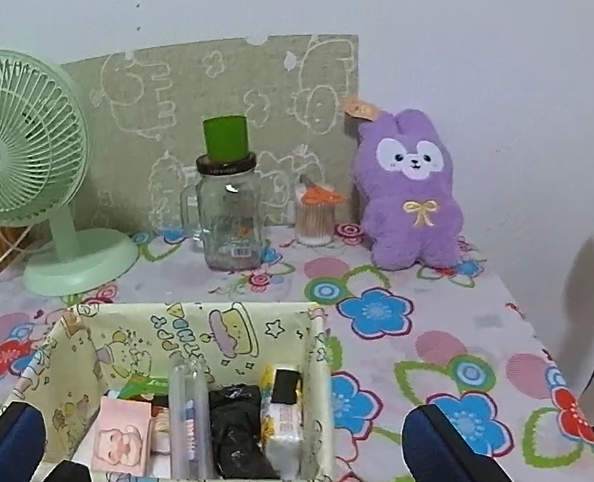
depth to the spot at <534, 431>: 30.5 centimetres.
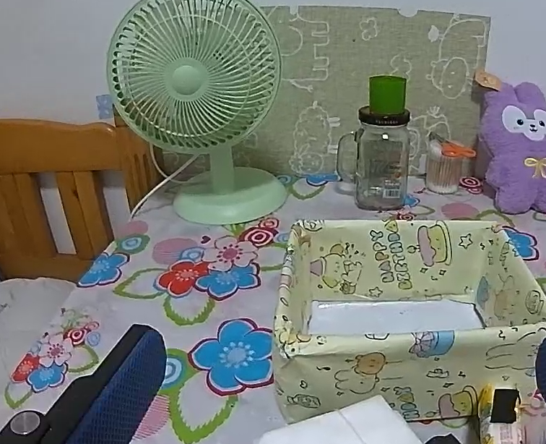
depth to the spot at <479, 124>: 68.7 centimetres.
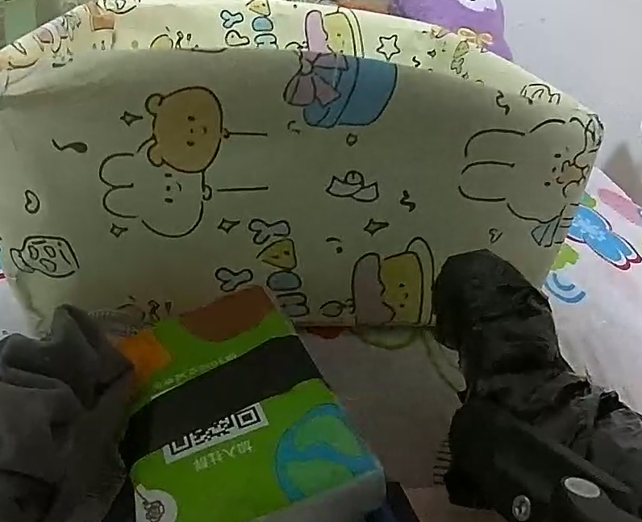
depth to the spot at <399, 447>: 14.4 centimetres.
